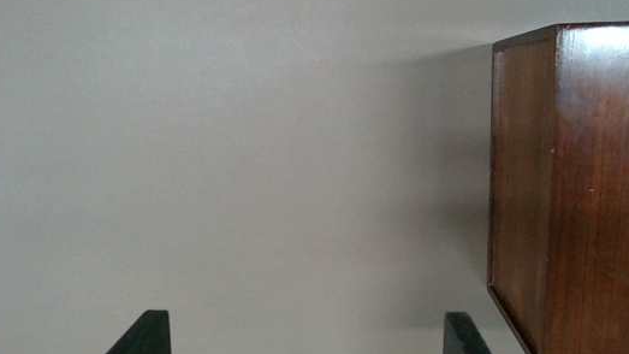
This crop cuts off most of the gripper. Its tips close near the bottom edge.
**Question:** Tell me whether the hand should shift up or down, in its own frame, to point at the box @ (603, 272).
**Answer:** Down.

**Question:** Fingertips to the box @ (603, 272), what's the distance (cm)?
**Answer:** Approximately 38.5 cm.

